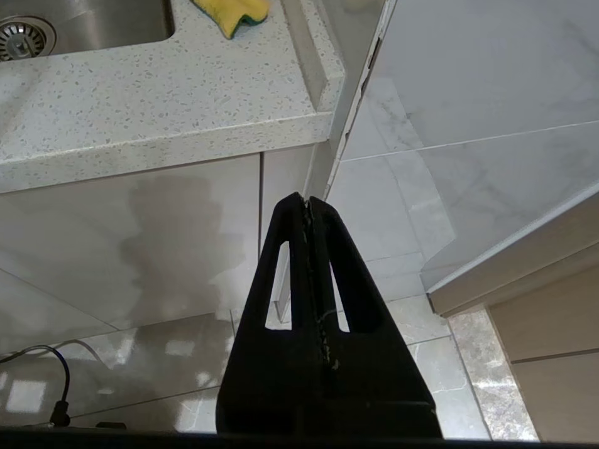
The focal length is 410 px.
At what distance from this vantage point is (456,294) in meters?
1.103

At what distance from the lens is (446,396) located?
3.883ft

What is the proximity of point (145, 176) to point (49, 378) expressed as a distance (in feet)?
3.538

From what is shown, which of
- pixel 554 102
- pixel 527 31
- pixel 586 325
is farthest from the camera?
pixel 586 325

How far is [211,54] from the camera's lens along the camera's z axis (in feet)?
1.138

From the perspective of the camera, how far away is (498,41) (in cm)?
29.2

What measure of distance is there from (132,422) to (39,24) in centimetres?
102.9

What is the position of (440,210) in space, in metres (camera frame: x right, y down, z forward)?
(0.205, -0.019, 0.609)

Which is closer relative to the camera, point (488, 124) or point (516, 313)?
point (488, 124)

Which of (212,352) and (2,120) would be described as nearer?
(2,120)

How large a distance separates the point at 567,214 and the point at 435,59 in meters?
0.545

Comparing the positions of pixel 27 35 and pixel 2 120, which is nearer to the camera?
pixel 2 120

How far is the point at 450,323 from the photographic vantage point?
1.253 metres

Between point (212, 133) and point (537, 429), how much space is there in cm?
131.4

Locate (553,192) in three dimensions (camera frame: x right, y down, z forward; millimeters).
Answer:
(381, -48, 638)

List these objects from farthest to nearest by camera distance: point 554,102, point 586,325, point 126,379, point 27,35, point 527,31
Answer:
point 126,379
point 586,325
point 27,35
point 554,102
point 527,31

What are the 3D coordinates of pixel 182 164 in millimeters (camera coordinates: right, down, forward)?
(-110, -56, 375)

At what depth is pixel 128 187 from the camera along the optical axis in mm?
395

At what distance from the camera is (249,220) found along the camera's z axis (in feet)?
1.777

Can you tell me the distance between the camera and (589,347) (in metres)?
0.920

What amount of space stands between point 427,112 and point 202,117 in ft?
0.625

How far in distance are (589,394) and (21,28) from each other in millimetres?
1336

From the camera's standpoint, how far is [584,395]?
0.977 metres
